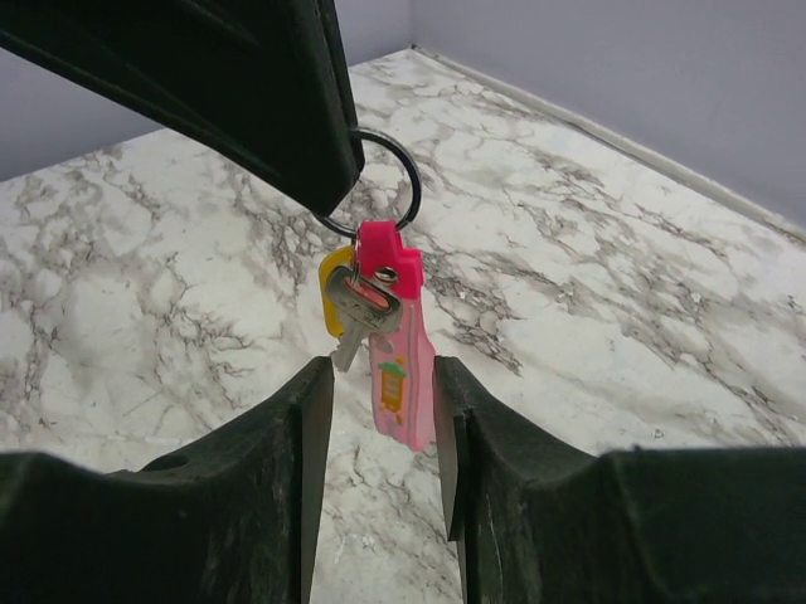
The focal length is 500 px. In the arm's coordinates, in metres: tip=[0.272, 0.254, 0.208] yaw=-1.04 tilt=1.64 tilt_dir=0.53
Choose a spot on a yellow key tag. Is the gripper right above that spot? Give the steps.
Yellow key tag: at (345, 257)
Where the gripper would land: (392, 563)
Offset right in the image ≈ -0.010 m
Offset up in the image ≈ 0.019 m
Image right, in the arm's axes = (cos(yaw), sin(yaw)) = (cos(-1.04), sin(-1.04)) = (0.506, -0.862)
Image up, in the arm's axes = (-sin(yaw), cos(yaw)) = (0.862, 0.506)
Move = offset right * image right + offset up * image up = -0.010 * (0.506, -0.862) + 0.019 * (0.862, 0.506) = (0.011, 0.018) m
Target = tip + move = (0.272, 0.254) + (0.011, 0.018) = (0.283, 0.272) m
Distance to move = sqrt(0.011^2 + 0.018^2) = 0.021 m
Lined up (within 0.02 m)? 0.021 >= 0.02, so no
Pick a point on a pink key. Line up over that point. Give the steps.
Pink key: at (401, 357)
Where the gripper would land: (392, 563)
Offset right in the image ≈ 0.006 m
Offset up in the image ≈ 0.009 m
Image right, in the arm's axes = (cos(yaw), sin(yaw)) = (cos(-1.04), sin(-1.04)) = (0.506, -0.862)
Image up, in the arm's axes = (-sin(yaw), cos(yaw)) = (0.862, 0.506)
Move = offset right * image right + offset up * image up = 0.006 * (0.506, -0.862) + 0.009 * (0.862, 0.506) = (0.011, -0.001) m
Target = tip + move = (0.272, 0.254) + (0.011, -0.001) = (0.283, 0.253) m
Distance to move = sqrt(0.011^2 + (-0.001)^2) = 0.011 m
Lined up before the move (within 0.02 m)? 0.011 < 0.02, so yes
